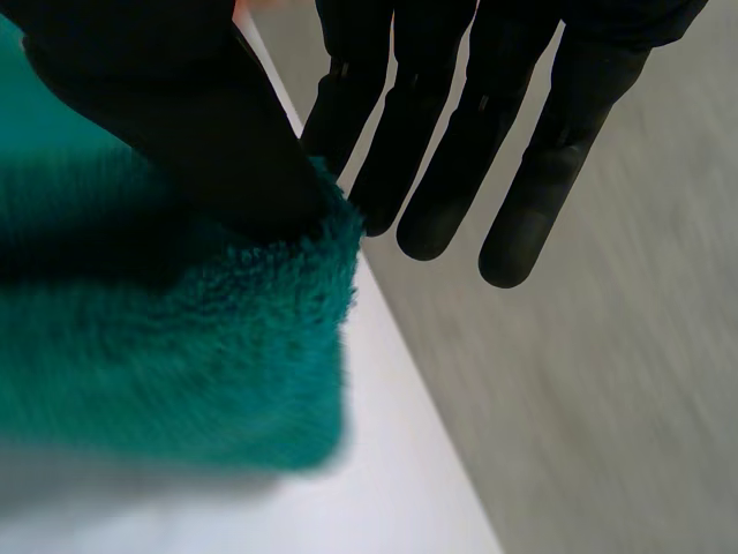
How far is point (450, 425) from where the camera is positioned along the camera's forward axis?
661mm

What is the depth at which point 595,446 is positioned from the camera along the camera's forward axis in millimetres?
594

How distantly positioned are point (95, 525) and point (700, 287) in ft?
2.159

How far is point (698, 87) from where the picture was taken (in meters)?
0.579

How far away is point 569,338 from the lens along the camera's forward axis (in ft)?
2.012

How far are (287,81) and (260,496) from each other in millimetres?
714

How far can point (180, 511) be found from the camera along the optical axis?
0.708ft

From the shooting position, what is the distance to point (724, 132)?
0.565 metres

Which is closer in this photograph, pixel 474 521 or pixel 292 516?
pixel 292 516

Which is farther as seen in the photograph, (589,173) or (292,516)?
(589,173)

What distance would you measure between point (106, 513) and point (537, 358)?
1.834 feet

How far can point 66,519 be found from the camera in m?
0.175

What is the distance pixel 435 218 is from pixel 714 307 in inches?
23.31

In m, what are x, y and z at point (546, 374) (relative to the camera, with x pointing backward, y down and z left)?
(-0.620, 0.139, -0.248)

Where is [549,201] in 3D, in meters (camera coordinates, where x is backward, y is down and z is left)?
(-0.123, -0.019, -0.050)

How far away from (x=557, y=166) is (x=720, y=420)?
0.609 m

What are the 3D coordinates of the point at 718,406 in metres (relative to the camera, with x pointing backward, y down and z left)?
(-0.549, 0.163, -0.432)

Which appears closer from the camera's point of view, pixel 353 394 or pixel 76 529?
pixel 76 529

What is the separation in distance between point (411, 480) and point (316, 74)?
2.139 feet

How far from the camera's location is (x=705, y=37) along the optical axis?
0.579 m

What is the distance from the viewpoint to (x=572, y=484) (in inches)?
23.62

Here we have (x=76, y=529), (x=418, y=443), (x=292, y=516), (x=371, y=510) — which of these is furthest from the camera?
(x=418, y=443)

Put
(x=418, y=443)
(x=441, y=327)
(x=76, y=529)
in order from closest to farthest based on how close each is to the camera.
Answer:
(x=76, y=529) < (x=418, y=443) < (x=441, y=327)
